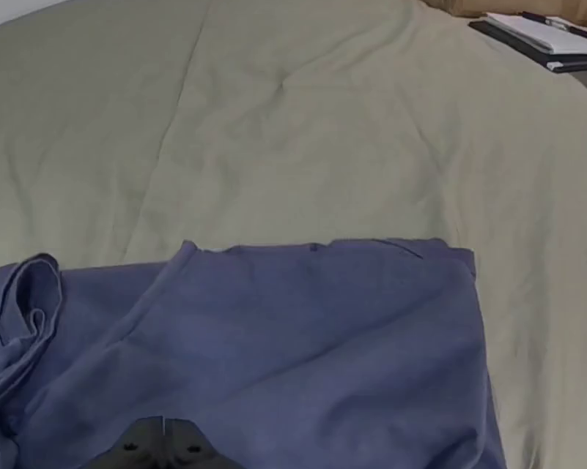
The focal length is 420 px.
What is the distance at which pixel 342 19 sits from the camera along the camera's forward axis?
54.4 centimetres

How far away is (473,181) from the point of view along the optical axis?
310 mm

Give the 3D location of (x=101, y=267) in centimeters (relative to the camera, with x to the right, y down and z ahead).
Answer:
(-11.6, 2.0, 23.4)

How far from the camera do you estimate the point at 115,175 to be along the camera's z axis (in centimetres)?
31.6

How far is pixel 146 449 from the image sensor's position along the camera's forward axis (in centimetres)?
8.0

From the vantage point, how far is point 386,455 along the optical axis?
0.489 ft

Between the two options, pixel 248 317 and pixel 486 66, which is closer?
pixel 248 317

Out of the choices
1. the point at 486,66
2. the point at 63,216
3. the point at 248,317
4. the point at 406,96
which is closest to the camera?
the point at 248,317

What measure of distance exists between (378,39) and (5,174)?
18.00 inches

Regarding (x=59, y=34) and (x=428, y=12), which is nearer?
(x=428, y=12)

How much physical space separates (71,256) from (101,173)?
3.67 inches

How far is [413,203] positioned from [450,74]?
8.79 inches

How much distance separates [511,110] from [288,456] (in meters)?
0.38

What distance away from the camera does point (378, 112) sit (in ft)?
1.22

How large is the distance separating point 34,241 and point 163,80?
0.25 m

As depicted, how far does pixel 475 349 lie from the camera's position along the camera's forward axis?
0.573 ft

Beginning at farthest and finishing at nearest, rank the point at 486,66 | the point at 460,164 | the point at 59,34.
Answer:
the point at 59,34 → the point at 486,66 → the point at 460,164

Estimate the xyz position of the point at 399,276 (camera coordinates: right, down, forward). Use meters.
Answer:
(0.054, 0.020, 0.209)

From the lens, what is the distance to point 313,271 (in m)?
0.22

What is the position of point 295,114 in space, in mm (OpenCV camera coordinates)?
(5, -107, 370)

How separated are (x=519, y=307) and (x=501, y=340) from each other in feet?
0.09

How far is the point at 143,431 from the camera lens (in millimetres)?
88

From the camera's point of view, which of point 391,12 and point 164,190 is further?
point 391,12
